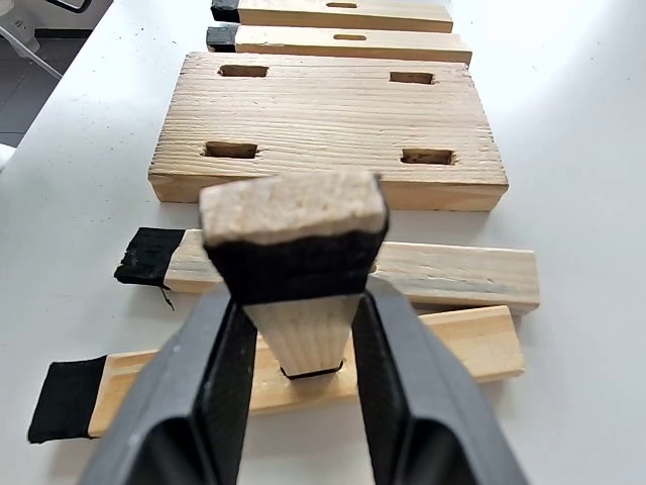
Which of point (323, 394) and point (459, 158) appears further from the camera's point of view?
point (459, 158)

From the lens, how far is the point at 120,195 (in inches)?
8.55

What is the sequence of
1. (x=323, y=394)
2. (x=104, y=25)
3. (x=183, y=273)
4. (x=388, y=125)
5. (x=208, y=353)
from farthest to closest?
(x=104, y=25)
(x=388, y=125)
(x=183, y=273)
(x=323, y=394)
(x=208, y=353)

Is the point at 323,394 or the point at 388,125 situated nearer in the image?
the point at 323,394

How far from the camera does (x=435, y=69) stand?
0.837 ft

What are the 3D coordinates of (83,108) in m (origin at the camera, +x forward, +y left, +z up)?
(0.259, 0.195, 0.130)

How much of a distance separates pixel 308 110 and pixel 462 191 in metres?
0.124

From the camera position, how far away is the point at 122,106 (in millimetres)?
261

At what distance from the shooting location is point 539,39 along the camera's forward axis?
1.086 ft

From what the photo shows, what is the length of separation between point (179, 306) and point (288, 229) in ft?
0.472

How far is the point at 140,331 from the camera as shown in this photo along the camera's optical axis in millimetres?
171

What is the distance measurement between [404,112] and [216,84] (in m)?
0.146

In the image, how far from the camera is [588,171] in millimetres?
242

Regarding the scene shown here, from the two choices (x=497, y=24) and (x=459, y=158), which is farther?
(x=497, y=24)

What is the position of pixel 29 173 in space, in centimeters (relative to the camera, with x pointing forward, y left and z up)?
(22.6, 21.0, 6.6)

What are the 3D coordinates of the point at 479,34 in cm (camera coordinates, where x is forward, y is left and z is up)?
(33.1, -18.0, 24.5)

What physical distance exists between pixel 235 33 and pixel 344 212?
0.300m

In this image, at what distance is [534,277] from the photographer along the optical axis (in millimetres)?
166

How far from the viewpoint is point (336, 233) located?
60mm

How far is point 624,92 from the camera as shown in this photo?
0.294 metres

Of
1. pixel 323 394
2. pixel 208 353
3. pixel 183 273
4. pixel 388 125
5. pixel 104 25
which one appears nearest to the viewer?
pixel 208 353

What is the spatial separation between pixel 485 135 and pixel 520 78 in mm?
145

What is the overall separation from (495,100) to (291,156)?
20.9cm
